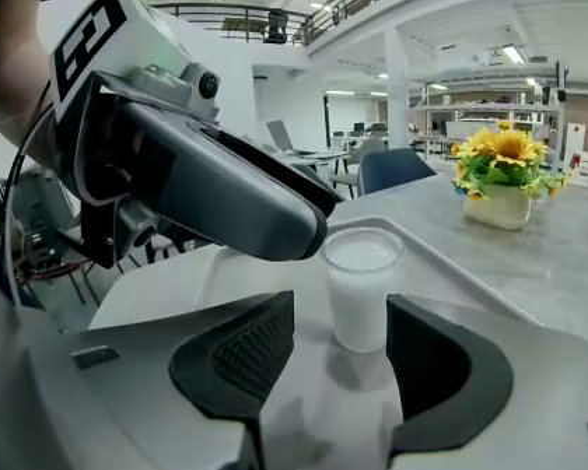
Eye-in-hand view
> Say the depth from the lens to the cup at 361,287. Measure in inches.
Depth: 4.4 inches.
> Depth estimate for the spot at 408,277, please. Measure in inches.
Approximately 7.3 inches.
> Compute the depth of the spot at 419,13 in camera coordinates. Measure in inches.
The depth is 54.2 inches.
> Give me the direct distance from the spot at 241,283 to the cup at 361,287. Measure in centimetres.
About 14.9 centimetres, straight-line.
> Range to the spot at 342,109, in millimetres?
Close to 4740 millimetres.
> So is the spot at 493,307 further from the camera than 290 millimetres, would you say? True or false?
false
